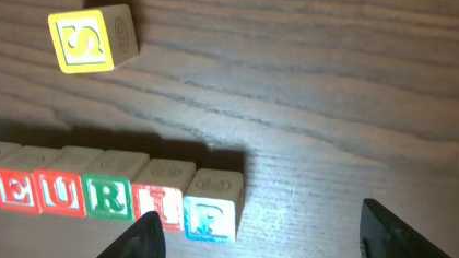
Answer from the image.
Question: Looking down the gripper's axis, how far ahead of the tips is the yellow-faced cube seen at column 93, row 33?
A: 54 millimetres
B: 182 millimetres
C: 99 millimetres
Answer: C

Question: Which way is the yellow-faced cube seen at column 93, row 33 from the gripper, left or right?
A: left
B: right
Answer: A

Question: Find the gripper-frame vertical offset from the pointing axis to the yellow-faced cube seen at column 93, row 33.
A: 31 millimetres down
B: 31 millimetres up
Answer: B

